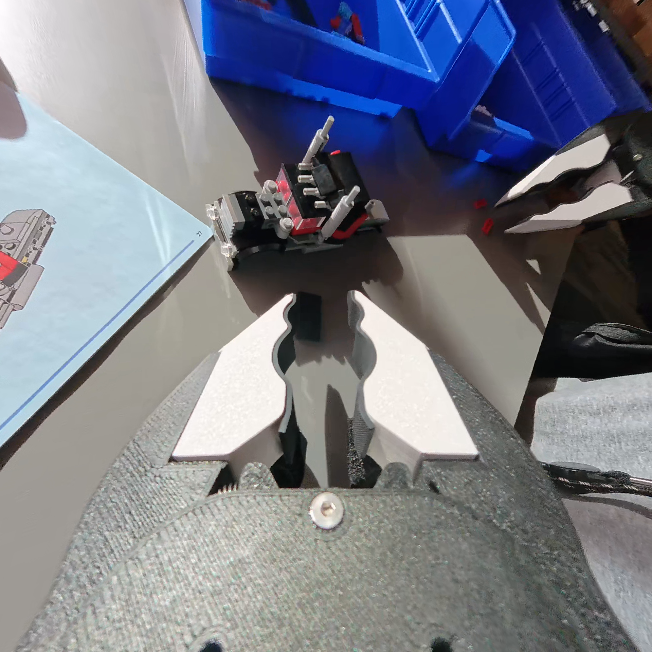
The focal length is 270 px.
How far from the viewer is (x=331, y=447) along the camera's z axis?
0.524 feet

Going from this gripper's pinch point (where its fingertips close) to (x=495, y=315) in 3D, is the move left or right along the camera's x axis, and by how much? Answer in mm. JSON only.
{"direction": "right", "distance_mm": 165}

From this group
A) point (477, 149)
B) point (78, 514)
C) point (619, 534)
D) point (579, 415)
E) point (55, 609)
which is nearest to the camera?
point (55, 609)

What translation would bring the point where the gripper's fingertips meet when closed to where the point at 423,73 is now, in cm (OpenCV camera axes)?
(8.6, -20.5, 8.7)

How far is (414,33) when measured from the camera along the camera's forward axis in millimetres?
256

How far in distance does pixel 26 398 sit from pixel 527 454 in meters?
0.175

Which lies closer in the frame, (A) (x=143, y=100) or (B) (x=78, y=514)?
(B) (x=78, y=514)

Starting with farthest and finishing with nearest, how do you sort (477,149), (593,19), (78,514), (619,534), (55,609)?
(593,19), (477,149), (619,534), (78,514), (55,609)

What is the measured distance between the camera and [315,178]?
0.148 meters

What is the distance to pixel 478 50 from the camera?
23.4 cm

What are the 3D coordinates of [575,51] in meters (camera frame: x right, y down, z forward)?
(0.301, -0.332, 0.330)

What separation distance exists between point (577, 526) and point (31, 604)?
0.292 meters

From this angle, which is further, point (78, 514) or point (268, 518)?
point (78, 514)

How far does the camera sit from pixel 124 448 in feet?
0.395

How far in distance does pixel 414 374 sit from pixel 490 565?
4.7 centimetres

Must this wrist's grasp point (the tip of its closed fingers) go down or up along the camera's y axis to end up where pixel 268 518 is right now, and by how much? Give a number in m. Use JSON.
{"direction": "down", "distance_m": 0.051}

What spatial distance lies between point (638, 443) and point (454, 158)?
1.050 ft

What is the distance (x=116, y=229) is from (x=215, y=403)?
12.9 cm

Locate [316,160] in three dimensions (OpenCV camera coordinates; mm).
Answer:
(-5, -91, 151)

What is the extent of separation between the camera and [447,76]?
261mm

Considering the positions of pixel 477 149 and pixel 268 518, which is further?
pixel 477 149

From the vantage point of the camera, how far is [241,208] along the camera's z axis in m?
0.145

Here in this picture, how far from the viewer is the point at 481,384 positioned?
23.0 centimetres

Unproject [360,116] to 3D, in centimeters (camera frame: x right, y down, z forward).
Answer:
(3.4, -20.9, 27.2)

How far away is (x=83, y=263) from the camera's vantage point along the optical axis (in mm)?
134

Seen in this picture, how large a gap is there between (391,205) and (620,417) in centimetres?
24.8

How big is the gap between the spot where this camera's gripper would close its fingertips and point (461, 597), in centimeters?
12.7
